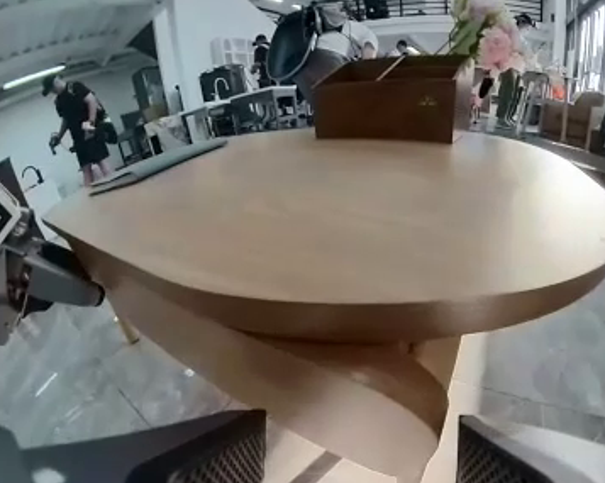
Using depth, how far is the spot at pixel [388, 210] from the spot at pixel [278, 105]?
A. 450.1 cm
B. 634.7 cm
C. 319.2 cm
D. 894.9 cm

C

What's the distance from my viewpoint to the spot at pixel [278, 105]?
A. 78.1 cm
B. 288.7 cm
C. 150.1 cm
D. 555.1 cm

B

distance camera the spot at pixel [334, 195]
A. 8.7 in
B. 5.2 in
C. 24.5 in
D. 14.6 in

B

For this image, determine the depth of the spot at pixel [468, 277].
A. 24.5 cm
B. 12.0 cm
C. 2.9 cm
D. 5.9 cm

D

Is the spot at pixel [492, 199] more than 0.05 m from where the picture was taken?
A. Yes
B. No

A

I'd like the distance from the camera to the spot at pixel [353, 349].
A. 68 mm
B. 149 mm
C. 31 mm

A

